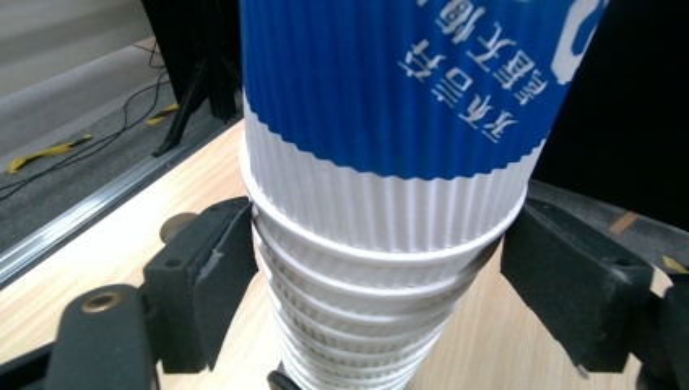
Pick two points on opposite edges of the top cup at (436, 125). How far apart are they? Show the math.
Actual size ~ 5.4 cm
Edge pixels: (247, 125), (550, 125)
Size in pixels = 550 - 247 = 303 px
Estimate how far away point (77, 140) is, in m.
1.462
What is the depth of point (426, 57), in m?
0.046
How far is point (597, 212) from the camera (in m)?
1.317
